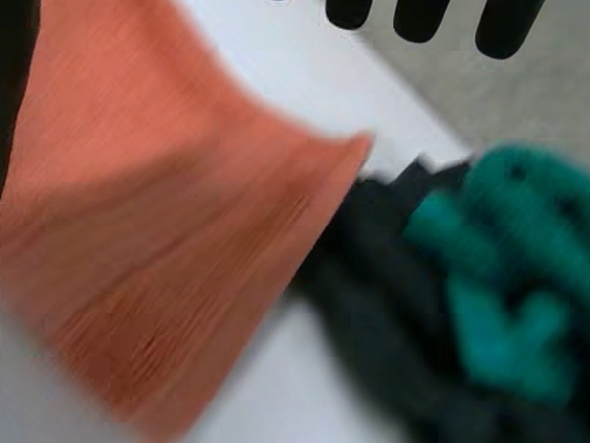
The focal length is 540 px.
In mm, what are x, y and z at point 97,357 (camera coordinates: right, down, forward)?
(-66, 46, 179)

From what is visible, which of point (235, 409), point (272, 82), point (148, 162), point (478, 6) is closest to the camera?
point (235, 409)

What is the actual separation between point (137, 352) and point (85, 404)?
27 millimetres

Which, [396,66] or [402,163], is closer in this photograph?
[402,163]

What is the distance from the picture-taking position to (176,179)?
252 mm

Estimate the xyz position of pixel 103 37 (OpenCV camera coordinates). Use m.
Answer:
(-0.103, -0.099, 0.279)

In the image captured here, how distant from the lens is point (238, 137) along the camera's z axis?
296 mm

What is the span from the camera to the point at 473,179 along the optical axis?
0.762ft

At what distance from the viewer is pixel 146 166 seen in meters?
0.246

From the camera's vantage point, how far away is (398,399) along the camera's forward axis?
23.4cm

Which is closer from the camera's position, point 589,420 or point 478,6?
point 589,420

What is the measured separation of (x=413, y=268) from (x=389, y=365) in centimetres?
4.4

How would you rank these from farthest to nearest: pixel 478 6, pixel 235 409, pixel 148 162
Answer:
pixel 478 6
pixel 148 162
pixel 235 409

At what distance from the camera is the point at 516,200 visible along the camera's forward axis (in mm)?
222

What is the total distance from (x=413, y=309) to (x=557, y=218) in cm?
6.9

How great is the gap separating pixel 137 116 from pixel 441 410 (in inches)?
7.58

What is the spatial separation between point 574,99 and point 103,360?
552mm

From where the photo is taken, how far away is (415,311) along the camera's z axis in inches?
9.44

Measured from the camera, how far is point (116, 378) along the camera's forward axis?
0.588 feet

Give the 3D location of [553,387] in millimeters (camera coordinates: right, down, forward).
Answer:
(104, 67, 226)

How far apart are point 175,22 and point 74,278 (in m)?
0.189

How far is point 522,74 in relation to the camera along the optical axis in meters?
0.577

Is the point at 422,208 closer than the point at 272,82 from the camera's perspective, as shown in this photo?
Yes
